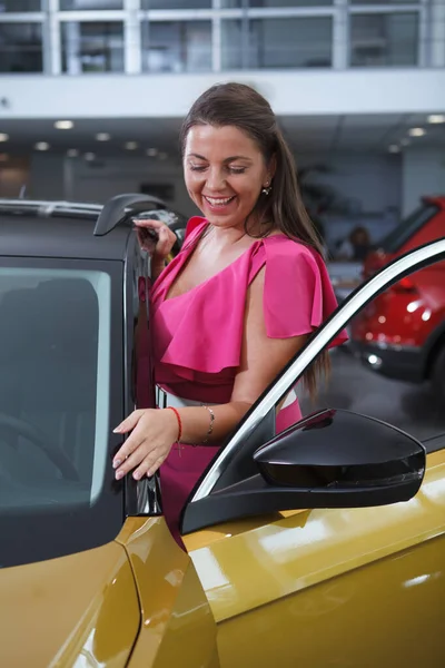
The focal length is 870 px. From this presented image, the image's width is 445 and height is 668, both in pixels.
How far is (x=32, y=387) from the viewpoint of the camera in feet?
4.66

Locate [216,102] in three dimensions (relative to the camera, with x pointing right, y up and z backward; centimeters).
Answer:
(-1, 42, -156)

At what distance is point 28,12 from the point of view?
13375mm

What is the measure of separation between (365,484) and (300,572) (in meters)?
0.15

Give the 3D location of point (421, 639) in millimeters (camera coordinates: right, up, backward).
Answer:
(300, -461, -1309)

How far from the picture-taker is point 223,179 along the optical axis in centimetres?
158

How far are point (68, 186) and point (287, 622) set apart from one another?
20.5 meters

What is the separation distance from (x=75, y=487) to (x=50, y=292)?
1.25 ft

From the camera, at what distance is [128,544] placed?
1132mm

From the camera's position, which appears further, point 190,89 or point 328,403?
point 190,89

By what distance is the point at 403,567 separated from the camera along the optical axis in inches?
50.6

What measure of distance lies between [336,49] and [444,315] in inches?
317

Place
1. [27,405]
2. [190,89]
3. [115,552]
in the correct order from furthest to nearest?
[190,89] → [27,405] → [115,552]

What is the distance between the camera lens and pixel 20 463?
4.44ft

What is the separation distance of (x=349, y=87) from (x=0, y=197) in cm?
1102

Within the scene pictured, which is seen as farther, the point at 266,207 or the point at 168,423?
the point at 266,207

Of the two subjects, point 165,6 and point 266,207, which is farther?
point 165,6

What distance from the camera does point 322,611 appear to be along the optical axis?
1204mm

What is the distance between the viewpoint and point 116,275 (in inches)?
56.9

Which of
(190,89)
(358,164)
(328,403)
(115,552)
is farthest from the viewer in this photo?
(358,164)

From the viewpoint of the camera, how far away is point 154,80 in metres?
12.6

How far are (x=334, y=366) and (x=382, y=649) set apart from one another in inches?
263

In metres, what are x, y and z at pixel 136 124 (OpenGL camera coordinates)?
(-1.41, 3.43, -14.18)
